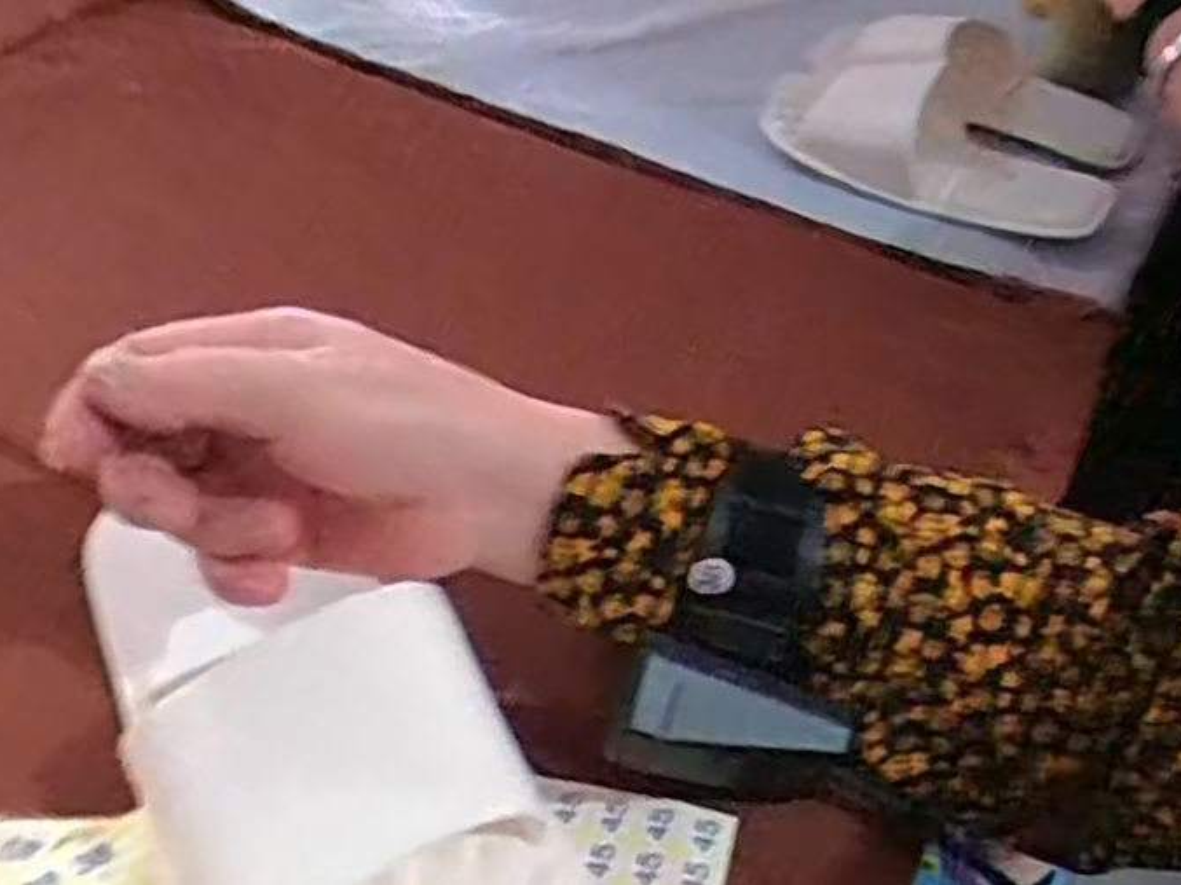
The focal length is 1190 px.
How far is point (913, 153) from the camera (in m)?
0.737
